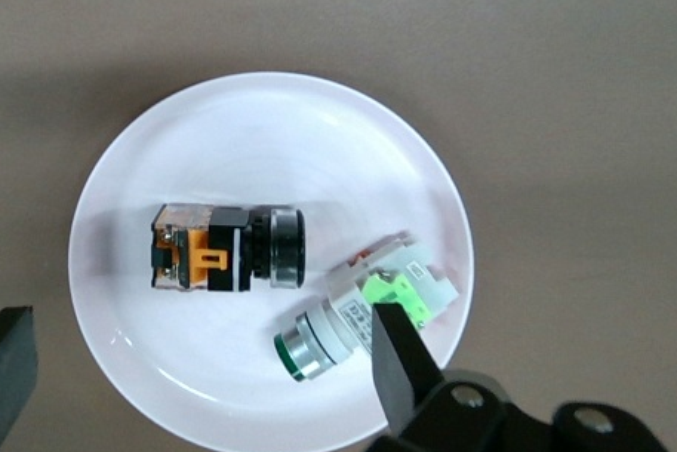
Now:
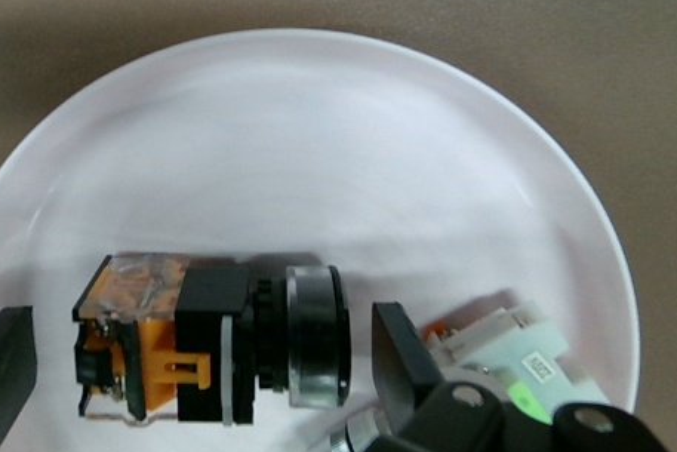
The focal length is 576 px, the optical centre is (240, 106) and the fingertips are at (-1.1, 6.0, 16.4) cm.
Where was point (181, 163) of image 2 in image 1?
[209, 149]
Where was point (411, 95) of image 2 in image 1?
[346, 112]
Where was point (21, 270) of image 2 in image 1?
[113, 212]
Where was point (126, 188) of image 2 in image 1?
[175, 164]
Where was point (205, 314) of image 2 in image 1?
[225, 227]
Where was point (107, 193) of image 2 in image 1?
[163, 167]
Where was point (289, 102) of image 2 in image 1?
[274, 115]
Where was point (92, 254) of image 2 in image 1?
[154, 203]
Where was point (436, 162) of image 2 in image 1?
[361, 151]
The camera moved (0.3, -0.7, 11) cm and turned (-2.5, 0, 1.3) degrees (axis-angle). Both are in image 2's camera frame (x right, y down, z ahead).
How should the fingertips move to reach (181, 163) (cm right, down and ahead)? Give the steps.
Match in image 1: (209, 149)
Lens distortion: small
Without the rotation = (209, 149) rotated by (2.5, 0, -1.3) degrees = (210, 124)
Shift in y = 124 − 163 = -39 px
Pixels from centre = 124 − 106 = 18 px
Depth = (focal length × move down − pixels from centre × move ahead) ÷ shift = (576 × (-0.7) − 18 × 11) ÷ (-39) = (-403.2 − 198) ÷ (-39) = -601.2 ÷ (-39) = 15.4 cm
Right of the camera = (x − centre x) × depth ÷ focal length = (181 − 240) × 15.4 ÷ 576 = -1.6 cm
Down from the camera = (y − centre y) × depth ÷ focal length = (163 − 106) × 15.4 ÷ 576 = 1.5 cm
Offset = (right, down, depth) − fingertips = (-1.6, 1.5, 15.4) − (-1.1, 6.0, 16.4) = (-0.5, -4.5, -1.0) cm
If I closed now, would that point be between the fingertips? no
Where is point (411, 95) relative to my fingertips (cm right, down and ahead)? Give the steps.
Match in image 1: (346, 112)
Lens distortion: small
Without the rotation = (346, 112) rotated by (2.5, 0, -1.3) degrees = (346, 84)
Shift in x = 346 − 411 = -65 px
Pixels from centre = 346 − 240 = 106 px
Depth = (focal length × move right − pixels from centre × move ahead) ÷ shift = (576 × 0.3 − 106 × 11) ÷ (-65) = (172.8 − 1166) ÷ (-65) = -993.2 ÷ (-65) = 15.3 cm
Right of the camera = (x − centre x) × depth ÷ focal length = (411 − 240) × 15.3 ÷ 576 = 4.5 cm
Down from the camera = (y − centre y) × depth ÷ focal length = (95 − 106) × 15.3 ÷ 576 = -0.3 cm
Offset = (right, down, depth) − fingertips = (4.5, -0.3, 15.3) − (-1.1, 6.0, 16.4) = (5.6, -6.3, -1.1) cm
If I closed now, would that point be between the fingertips? no
